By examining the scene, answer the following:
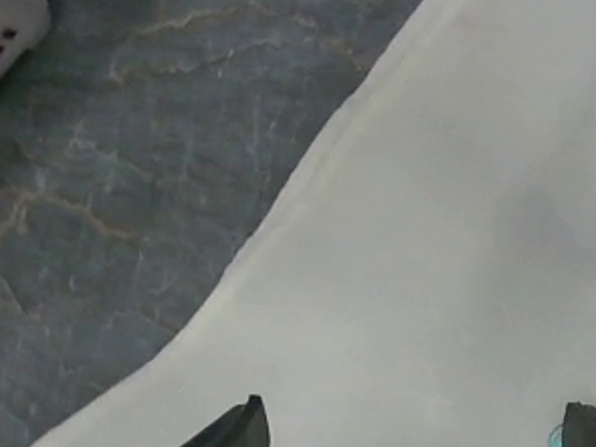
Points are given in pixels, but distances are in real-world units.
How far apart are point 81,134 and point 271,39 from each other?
0.112m

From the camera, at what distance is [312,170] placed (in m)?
0.306

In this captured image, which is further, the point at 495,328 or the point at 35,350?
the point at 35,350

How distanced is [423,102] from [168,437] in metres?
0.167

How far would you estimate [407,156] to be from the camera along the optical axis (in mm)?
284

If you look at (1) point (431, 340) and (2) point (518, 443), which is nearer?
(2) point (518, 443)

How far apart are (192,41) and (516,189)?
0.559 feet

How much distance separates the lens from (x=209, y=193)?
34.0cm

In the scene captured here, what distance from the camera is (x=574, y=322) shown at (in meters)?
0.234

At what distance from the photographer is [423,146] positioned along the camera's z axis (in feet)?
0.920

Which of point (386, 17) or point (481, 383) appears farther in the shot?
point (386, 17)

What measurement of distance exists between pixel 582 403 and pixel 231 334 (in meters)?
0.142

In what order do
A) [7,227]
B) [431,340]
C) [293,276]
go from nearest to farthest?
[431,340] → [293,276] → [7,227]

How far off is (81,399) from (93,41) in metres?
0.167

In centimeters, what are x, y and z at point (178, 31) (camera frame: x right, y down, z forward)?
(-5.0, -8.3, 36.9)

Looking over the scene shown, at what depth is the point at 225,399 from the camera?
0.310 metres

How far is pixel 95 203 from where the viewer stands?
37.9cm

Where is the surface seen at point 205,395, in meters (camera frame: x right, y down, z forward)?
(-0.036, 0.068, 0.315)

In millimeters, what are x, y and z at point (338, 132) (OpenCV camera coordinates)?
(16, -33, 302)

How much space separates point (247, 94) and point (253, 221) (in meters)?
0.054

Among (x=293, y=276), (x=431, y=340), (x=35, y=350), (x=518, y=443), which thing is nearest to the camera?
(x=518, y=443)

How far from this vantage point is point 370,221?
0.287m

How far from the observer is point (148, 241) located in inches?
14.00
